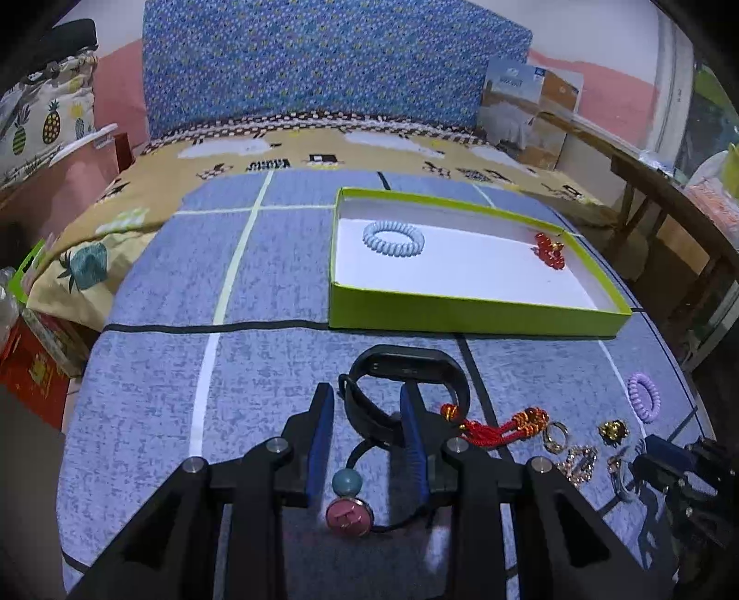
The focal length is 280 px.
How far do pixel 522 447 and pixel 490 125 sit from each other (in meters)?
1.54

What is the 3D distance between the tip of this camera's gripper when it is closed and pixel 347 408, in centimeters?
1.4

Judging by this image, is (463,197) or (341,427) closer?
(341,427)

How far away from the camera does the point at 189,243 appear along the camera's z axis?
219 millimetres

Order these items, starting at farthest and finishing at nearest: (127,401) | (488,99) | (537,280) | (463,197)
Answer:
1. (488,99)
2. (463,197)
3. (537,280)
4. (127,401)

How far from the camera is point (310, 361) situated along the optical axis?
0.16m

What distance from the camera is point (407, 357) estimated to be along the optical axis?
5.83 inches

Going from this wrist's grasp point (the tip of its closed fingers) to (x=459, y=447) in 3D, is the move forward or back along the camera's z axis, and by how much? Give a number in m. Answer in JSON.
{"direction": "back", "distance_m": 0.055}

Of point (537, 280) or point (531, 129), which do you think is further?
point (531, 129)

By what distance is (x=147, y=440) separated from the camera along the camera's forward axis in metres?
0.10

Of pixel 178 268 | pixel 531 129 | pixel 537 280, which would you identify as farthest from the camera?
pixel 531 129

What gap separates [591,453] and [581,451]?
0.40 inches

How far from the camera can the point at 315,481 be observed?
0.239 feet

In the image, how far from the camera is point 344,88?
3.253ft

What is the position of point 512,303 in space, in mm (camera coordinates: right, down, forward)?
(92, -9, 161)

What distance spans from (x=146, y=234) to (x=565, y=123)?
2.831 ft

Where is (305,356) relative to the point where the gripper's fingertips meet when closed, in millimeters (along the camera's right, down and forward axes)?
(-34, -12, 27)

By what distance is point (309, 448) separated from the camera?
0.08 m

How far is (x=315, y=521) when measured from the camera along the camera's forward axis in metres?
0.10

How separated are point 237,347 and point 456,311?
0.13 meters

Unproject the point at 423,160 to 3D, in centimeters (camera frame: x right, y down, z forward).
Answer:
(16.8, -45.1, 71.9)

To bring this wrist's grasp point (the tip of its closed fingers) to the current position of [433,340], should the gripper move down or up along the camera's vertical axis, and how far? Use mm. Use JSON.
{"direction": "up", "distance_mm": 20}

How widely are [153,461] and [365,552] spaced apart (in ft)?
0.36

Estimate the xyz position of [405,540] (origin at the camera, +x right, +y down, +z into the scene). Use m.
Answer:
(0.017, 0.098, 0.095)

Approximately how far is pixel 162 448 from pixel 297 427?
0.09 meters

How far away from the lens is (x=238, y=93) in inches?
34.28

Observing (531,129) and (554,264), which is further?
(531,129)
